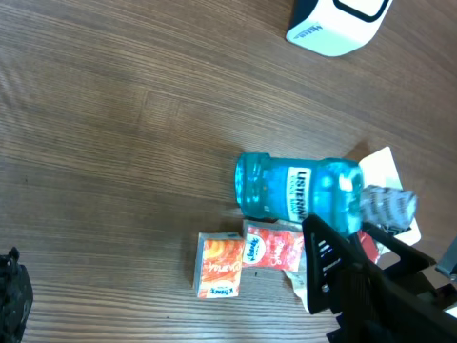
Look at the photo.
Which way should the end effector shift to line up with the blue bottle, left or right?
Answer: Right
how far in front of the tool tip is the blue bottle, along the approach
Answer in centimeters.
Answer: 18.7 centimeters
